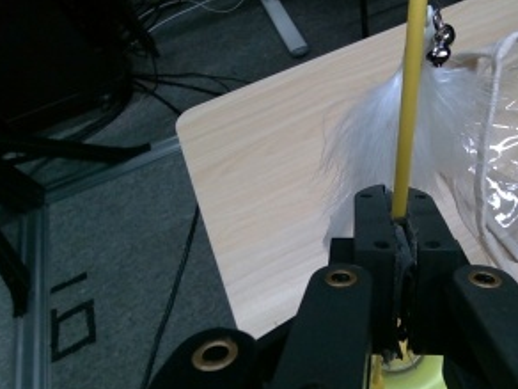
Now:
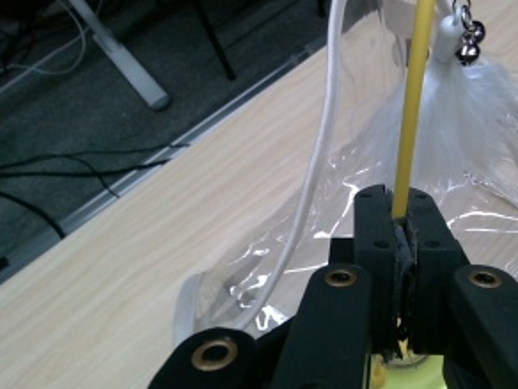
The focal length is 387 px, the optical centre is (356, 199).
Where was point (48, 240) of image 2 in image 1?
hidden
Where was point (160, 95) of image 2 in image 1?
[300, 44]
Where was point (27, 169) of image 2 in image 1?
[179, 81]
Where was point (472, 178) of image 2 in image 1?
out of view
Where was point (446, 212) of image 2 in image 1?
out of view
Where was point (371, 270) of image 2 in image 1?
on the gripper
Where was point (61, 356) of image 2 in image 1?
[277, 141]
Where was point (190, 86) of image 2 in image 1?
[327, 43]
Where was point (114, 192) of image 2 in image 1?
hidden
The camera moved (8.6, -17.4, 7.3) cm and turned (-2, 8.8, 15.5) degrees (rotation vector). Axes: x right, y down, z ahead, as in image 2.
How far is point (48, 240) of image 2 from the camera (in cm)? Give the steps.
Same point in image 1: hidden, so can't triangulate
Depth by eye ≈ 110.9 cm
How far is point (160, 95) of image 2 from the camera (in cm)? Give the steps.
Same point in image 1: (300, 44)
Lens distortion: small
Without the rotation = (300, 44) rotated by (2, -8.8, -15.5) degrees = (192, 51)
Parallax in y = 51 − 95 = -44 px
Pixels from centre = 51 − 199 = -148 px
Depth = (focal length × move down − pixels from centre × move ahead) ÷ parallax = (387 × (-17.4) − (-148) × 7.3) ÷ (-44) = (-6733.8 − (-1080.4)) ÷ (-44) = -5653.4 ÷ (-44) = 128.5 cm
